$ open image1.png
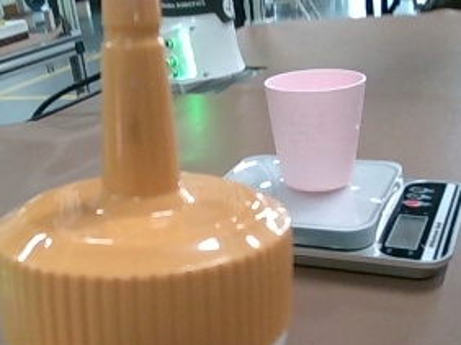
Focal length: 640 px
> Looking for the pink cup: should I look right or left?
right
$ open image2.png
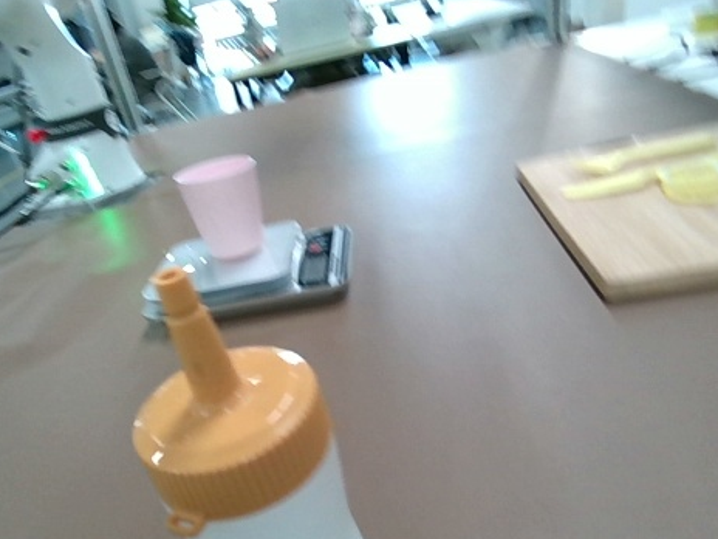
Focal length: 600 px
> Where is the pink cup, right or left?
left
